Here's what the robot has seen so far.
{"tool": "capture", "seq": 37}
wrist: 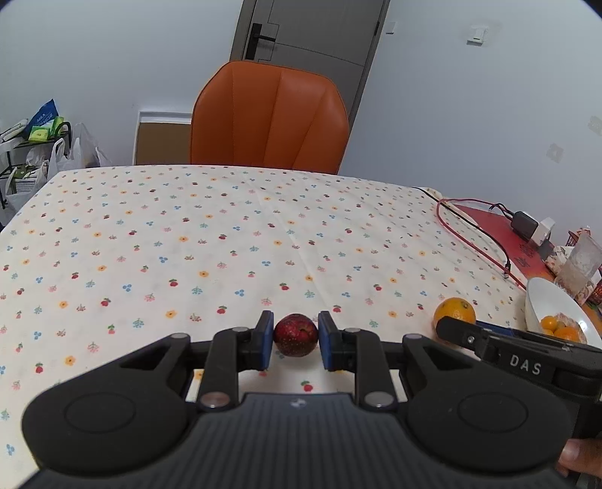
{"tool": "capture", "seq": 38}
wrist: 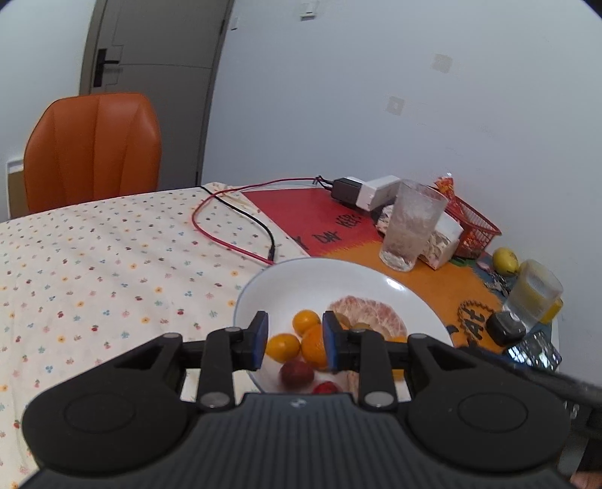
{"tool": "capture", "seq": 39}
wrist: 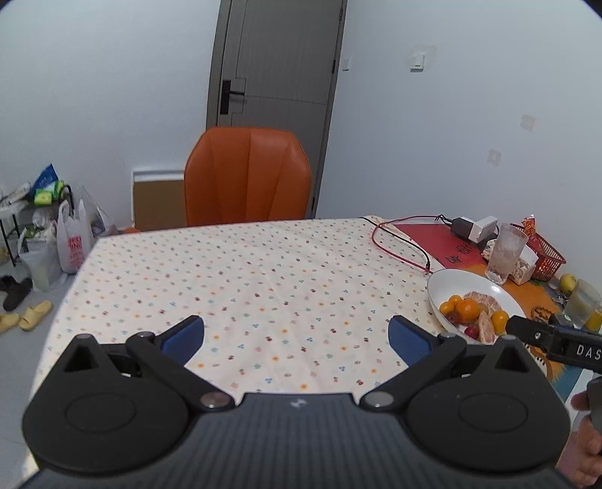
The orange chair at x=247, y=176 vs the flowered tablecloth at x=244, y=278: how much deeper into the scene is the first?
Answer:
24.7 in
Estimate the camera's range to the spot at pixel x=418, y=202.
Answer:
49.2 in
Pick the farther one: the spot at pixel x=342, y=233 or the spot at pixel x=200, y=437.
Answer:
the spot at pixel x=342, y=233
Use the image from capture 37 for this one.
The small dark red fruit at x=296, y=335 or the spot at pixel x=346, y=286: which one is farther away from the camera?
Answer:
the spot at pixel x=346, y=286
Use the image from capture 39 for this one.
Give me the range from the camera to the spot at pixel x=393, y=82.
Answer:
49.9 in
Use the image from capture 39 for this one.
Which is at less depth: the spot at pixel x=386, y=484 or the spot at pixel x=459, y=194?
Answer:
the spot at pixel x=386, y=484
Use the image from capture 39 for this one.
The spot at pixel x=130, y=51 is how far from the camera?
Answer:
47.1 in
